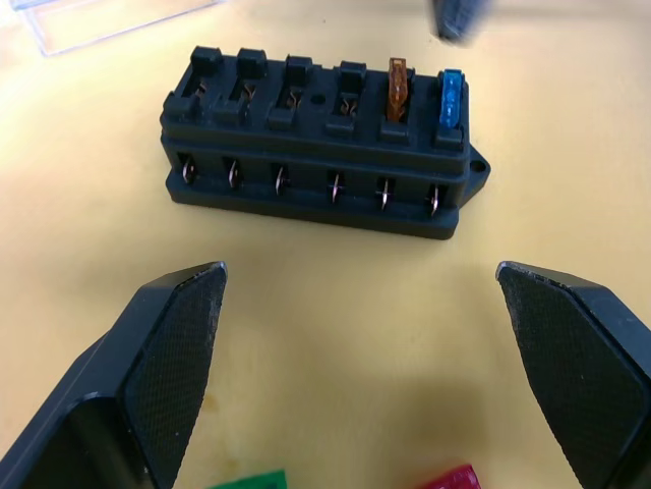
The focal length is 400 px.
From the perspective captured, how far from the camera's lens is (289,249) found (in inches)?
4.99

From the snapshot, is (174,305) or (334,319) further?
(334,319)

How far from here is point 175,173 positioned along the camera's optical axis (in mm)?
129

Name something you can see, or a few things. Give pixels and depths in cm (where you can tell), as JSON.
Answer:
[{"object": "tan fuse", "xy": [397, 86], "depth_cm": 11.1}, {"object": "clear cover", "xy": [93, 18]}, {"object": "blue fuse", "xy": [448, 99], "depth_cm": 10.9}]

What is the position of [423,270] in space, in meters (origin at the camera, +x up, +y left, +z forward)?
(-0.009, -0.031, 0.120)

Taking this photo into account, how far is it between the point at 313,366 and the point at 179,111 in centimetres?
8.0

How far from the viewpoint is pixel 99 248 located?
0.422 feet

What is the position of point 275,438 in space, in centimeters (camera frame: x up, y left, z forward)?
(-5.0, 1.2, 9.9)

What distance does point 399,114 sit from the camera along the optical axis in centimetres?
11.4

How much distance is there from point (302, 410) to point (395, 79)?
0.093 metres

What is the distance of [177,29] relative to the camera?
0.625 feet

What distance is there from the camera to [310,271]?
123 millimetres

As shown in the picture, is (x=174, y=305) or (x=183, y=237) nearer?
(x=174, y=305)

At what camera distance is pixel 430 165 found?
109mm

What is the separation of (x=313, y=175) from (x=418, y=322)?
0.052 metres

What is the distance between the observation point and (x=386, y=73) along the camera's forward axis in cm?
12.5

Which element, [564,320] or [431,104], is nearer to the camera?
[564,320]

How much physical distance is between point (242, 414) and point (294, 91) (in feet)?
0.310
